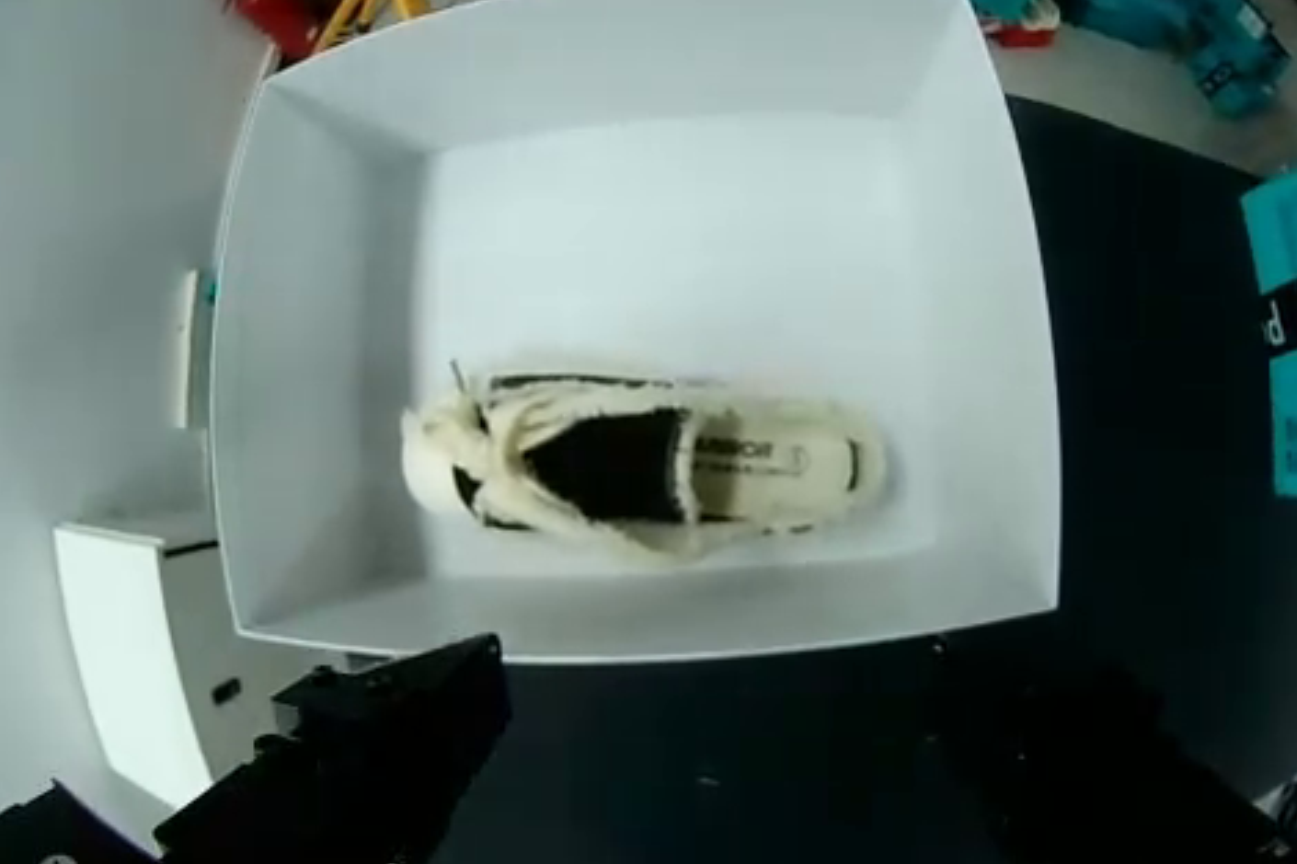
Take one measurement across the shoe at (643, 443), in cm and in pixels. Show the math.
True span ≈ 8.1 cm
Edges: (633, 555), (650, 382)
Span in pixels = √((650 − 633)² + (555 − 382)²) = 174 px
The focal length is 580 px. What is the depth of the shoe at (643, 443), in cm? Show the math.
Distance = focal length × true span / span in pixels = 580 × 8.1 / 174 = 27.0 cm
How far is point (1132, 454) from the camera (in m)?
0.34
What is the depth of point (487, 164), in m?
0.34
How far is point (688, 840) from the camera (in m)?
0.35
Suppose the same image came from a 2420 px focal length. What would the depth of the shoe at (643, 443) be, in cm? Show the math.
Distance = focal length × true span / span in pixels = 2420 × 8.1 / 174 = 112.7 cm
